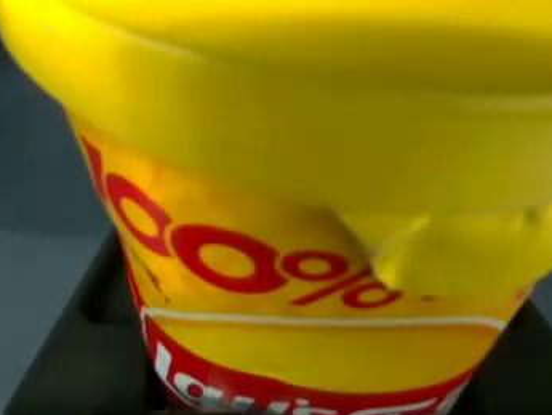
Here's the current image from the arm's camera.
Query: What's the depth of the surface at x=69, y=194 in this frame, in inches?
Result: 12.7
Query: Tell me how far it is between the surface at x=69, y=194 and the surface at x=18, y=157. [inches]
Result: 2.0
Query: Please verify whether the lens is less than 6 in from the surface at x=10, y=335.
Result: no
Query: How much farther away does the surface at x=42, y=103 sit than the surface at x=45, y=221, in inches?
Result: 2.6
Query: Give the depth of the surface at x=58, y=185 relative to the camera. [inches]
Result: 12.8
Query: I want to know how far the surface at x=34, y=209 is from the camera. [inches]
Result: 12.3
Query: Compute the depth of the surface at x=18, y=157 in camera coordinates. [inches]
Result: 13.3
